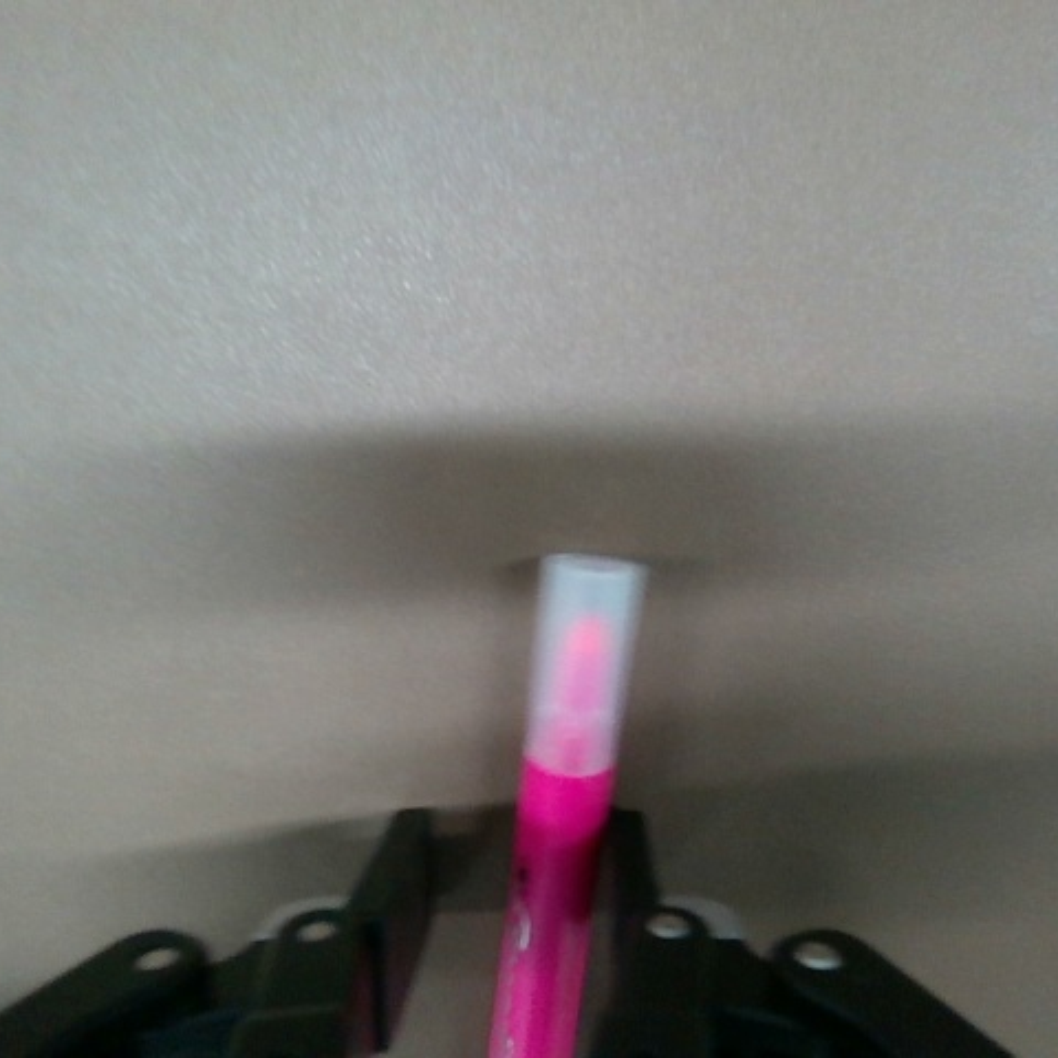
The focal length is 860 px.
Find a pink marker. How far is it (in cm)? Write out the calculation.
Position in the image: (569, 816)
Opposite edges: (516, 804), (606, 815)
Apparent size = sqrt((606 - 516)^2 + (815 - 804)^2) = 91 px
True size: about 1.5 cm
Depth = focal length * true size / apparent size = 860 * 1.5 / 91 = 14.2 cm
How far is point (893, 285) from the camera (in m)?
0.14
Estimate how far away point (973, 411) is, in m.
0.15
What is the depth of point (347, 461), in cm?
14.3
